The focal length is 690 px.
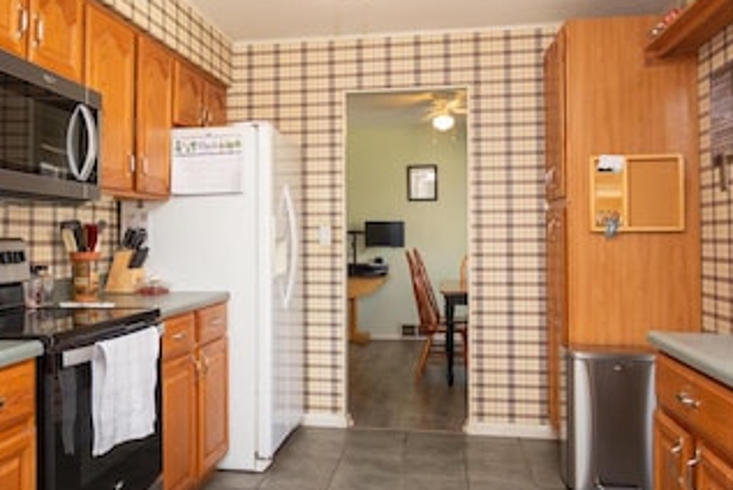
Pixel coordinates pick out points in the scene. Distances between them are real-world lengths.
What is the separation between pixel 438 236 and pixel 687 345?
18.4 feet

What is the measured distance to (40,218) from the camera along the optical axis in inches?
106

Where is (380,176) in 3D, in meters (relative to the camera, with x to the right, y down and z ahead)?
(0.12, -0.74, 7.44)

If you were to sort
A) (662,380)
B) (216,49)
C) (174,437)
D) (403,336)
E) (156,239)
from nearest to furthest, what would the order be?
1. (662,380)
2. (174,437)
3. (156,239)
4. (216,49)
5. (403,336)

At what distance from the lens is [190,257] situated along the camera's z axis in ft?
10.8

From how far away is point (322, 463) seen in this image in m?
3.45

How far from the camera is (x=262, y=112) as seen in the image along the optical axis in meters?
4.25

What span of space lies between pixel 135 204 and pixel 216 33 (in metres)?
1.22

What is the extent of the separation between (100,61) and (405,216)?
16.6ft

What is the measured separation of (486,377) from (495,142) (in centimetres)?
136

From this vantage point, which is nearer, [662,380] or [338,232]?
[662,380]

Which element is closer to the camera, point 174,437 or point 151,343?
point 151,343

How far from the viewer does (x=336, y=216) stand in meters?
4.23

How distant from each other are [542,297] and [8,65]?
307 centimetres

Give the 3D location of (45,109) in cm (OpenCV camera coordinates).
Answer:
(-104, -44, 212)

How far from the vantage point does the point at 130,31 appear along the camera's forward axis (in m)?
2.86

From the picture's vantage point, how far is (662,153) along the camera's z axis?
11.3 ft

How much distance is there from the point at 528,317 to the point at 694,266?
950 mm

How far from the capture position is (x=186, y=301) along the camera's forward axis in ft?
9.23

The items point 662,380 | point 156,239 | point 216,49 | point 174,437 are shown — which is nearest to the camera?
point 662,380

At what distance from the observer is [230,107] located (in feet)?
14.0

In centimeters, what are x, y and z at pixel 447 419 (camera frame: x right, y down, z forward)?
(48, 106, 432)

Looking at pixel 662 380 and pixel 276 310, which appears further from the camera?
pixel 276 310
